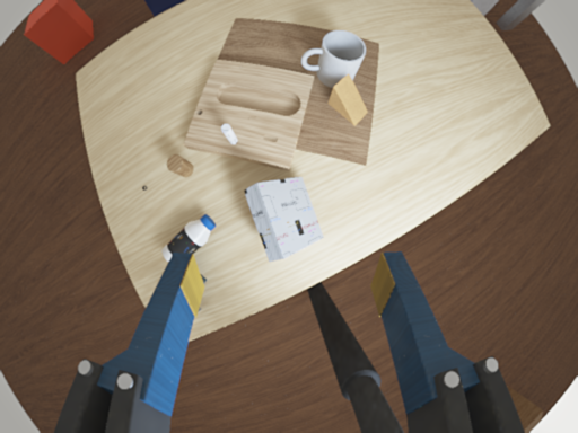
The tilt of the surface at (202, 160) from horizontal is 0 degrees.
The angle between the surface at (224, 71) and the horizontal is 0 degrees.
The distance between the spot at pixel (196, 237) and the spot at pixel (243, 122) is 224 mm.
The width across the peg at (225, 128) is 15 mm.
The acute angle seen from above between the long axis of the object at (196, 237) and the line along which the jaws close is 41 degrees.
